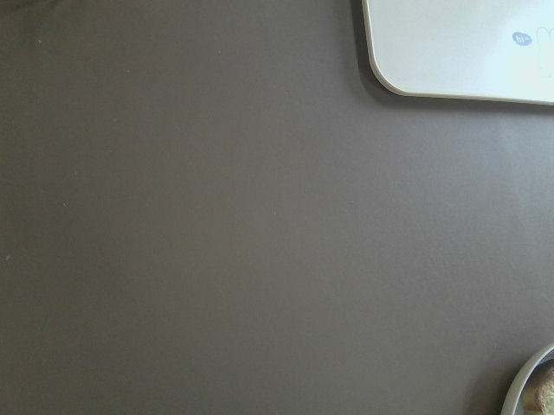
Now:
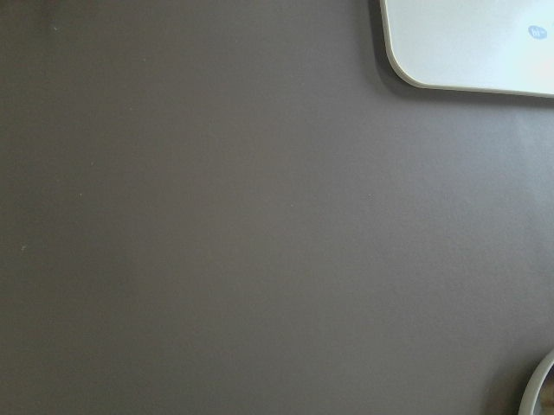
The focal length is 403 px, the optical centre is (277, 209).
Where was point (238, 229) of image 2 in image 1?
[220, 237]
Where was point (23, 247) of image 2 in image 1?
[7, 257]
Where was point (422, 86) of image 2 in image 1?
[405, 93]
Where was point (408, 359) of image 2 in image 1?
[390, 364]
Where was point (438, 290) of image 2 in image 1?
[420, 295]
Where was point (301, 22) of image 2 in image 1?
[284, 31]
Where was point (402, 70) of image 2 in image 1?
[384, 78]
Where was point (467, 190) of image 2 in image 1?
[450, 196]
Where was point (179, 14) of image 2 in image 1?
[163, 25]
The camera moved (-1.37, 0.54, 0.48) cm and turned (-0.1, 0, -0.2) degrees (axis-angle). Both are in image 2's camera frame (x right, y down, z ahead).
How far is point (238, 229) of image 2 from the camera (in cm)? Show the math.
In image 1: (220, 237)
Lens distortion: small
Corrected for the turn = (220, 237) rotated by (0.1, 0, 0.2) degrees = (220, 236)
Disparity in x = 220 - 238 = -18 px
Pixels from centre = 220 - 277 = -57 px
Depth = (focal length * move right - pixels from centre * move ahead) / disparity = (403 * (-1.37) - (-57) * 0.48) / (-18) = (-552.11 - (-27.36)) / (-18) = -524.75 / (-18) = 29.2 cm
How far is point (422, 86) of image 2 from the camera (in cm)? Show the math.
In image 1: (405, 93)
Lens distortion: small
Corrected for the turn = (405, 93) rotated by (0.1, 0, 0.2) degrees = (405, 93)
Disparity in x = 405 - 422 = -17 px
Pixels from centre = 405 - 277 = 128 px
Depth = (focal length * move right - pixels from centre * move ahead) / disparity = (403 * (-1.37) - 128 * 0.48) / (-17) = (-552.11 - 61.44) / (-17) = -613.55 / (-17) = 36.1 cm
